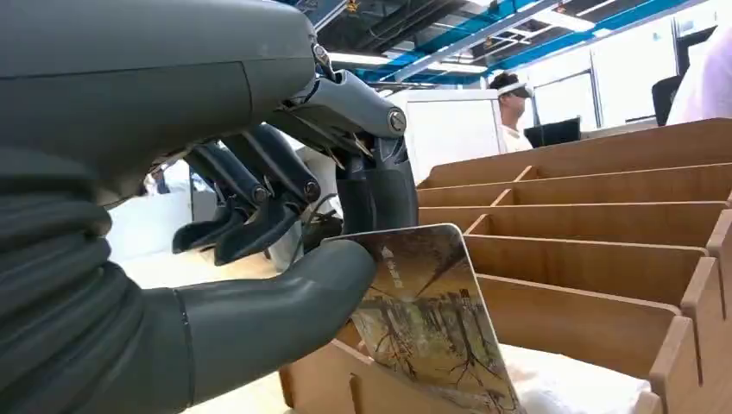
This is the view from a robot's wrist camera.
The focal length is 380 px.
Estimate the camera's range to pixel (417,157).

57.0 cm.

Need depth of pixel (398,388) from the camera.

12.0 cm.

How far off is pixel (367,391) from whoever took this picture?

13.8 cm.

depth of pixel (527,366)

11.2 cm.

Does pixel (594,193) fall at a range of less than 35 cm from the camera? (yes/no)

Yes.

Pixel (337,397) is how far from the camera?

16.4 cm.

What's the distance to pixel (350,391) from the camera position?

15.0 cm.

